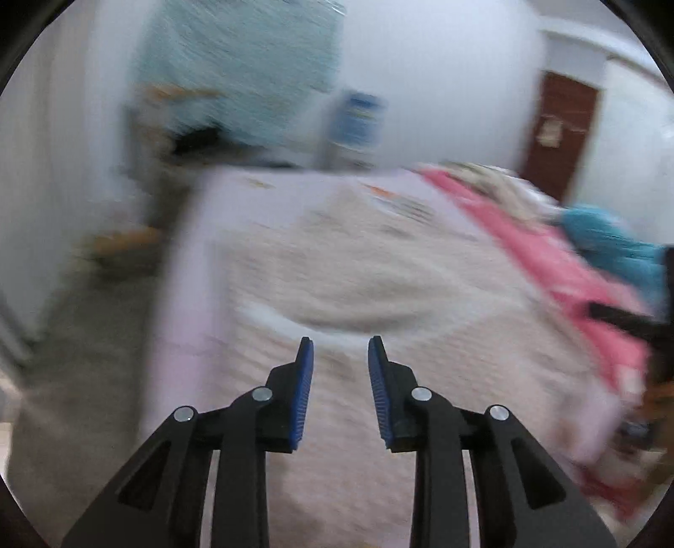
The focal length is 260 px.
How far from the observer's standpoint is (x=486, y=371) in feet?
0.70

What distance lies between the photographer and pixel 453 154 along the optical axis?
74.38 inches

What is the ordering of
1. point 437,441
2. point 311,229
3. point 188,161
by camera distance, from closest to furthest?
1. point 437,441
2. point 311,229
3. point 188,161

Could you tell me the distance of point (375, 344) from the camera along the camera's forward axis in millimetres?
112

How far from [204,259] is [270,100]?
4.981 feet

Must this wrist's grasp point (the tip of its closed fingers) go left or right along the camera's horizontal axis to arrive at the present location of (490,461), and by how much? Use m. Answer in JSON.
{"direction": "right", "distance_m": 0.042}

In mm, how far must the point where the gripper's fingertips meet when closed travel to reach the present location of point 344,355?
80

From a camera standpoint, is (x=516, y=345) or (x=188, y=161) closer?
(x=516, y=345)

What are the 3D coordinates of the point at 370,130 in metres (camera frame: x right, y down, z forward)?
(0.213, -0.987, 1.459)

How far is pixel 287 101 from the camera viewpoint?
52.23 inches

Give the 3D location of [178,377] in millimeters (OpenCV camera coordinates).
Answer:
(-135, 79, 179)

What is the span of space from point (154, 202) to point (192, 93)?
0.62 metres

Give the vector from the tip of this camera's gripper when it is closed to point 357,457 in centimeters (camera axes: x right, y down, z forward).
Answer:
(1.5, 9.3, 2.9)

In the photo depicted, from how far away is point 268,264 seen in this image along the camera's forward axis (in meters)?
0.27

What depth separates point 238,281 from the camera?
0.25 m

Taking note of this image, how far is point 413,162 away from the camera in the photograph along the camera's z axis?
185.9 cm

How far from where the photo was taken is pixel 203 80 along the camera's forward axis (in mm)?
1042

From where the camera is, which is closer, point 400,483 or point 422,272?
point 400,483

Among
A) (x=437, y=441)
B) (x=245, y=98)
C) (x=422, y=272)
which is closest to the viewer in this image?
(x=437, y=441)

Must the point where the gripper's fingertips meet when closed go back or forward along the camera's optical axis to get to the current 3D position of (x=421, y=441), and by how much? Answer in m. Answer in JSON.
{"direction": "back", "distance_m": 0.070}

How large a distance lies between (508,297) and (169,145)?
1.33 meters

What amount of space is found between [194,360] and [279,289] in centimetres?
10.4

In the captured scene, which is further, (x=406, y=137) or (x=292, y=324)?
(x=406, y=137)

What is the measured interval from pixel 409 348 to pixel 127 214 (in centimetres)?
133.1

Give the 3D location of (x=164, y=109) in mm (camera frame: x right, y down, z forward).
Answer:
(-1016, -1019, 1002)

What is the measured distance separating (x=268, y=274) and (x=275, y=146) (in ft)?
5.19

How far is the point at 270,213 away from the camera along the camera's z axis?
1.329 ft
